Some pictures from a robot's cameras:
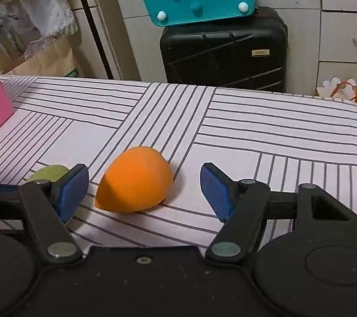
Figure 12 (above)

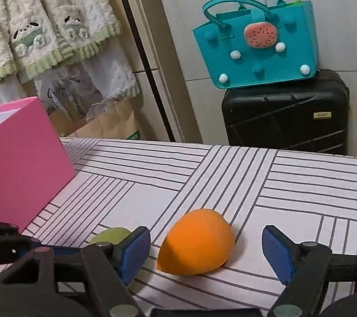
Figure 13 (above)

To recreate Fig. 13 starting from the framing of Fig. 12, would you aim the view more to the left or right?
left
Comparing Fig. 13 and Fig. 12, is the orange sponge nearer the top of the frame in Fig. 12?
yes
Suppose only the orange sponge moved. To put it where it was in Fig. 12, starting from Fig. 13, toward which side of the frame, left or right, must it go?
left
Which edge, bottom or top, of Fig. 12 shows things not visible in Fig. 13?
bottom
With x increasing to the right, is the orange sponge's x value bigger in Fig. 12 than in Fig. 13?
no
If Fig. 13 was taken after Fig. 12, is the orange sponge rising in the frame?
no
